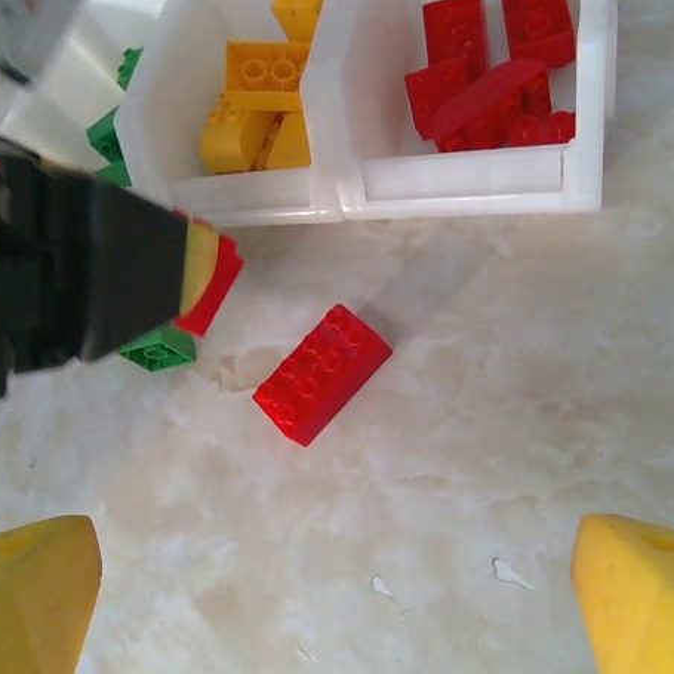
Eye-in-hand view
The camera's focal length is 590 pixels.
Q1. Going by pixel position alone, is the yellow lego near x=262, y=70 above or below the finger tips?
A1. Above

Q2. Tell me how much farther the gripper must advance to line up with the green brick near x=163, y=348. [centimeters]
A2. 21.6 centimeters

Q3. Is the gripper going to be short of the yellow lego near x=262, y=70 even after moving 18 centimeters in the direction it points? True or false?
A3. True

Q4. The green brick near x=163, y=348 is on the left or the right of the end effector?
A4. Left

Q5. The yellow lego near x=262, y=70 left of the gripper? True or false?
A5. True

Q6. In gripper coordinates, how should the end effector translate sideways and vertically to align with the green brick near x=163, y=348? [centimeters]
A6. 9.4 centimeters left and 8.0 centimeters down

